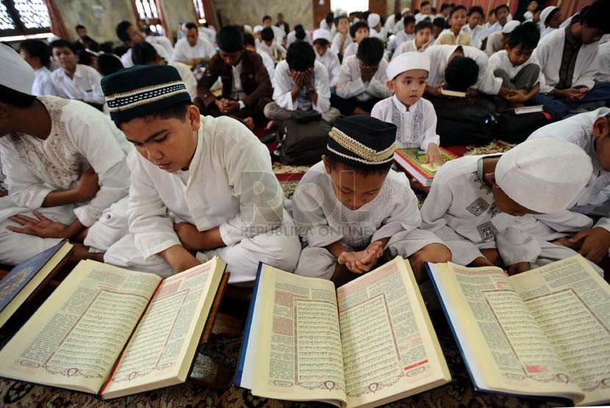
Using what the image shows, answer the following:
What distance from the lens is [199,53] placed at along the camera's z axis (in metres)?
5.68

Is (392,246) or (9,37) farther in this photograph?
(9,37)

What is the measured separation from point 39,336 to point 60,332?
0.15ft

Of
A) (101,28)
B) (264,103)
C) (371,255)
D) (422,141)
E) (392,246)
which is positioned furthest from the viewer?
(101,28)

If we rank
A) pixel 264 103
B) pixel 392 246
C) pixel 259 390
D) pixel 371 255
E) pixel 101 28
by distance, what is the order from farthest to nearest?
pixel 101 28 > pixel 264 103 > pixel 392 246 > pixel 371 255 > pixel 259 390

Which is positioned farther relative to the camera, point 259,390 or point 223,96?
point 223,96

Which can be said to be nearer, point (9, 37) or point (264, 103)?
point (264, 103)

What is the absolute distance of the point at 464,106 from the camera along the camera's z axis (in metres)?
2.77

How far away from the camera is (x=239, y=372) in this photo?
0.66 meters

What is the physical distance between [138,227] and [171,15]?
41.2ft

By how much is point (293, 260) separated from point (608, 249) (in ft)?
4.84

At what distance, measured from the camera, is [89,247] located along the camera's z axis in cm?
145

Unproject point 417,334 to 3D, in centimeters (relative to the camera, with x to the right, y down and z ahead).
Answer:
(30, 35, 72)

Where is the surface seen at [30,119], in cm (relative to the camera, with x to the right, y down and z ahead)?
(-128, -40, 127)

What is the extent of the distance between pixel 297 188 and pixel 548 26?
680cm

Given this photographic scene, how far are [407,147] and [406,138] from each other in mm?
78

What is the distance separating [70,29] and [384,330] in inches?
426

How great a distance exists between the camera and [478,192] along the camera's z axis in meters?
1.23

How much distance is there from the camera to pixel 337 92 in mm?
3502

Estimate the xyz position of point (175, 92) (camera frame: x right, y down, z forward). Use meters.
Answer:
(-0.46, -0.39, 0.96)

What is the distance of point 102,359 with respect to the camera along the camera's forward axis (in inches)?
29.8

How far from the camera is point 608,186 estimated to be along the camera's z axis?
1429 millimetres

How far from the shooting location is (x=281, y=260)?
4.03ft
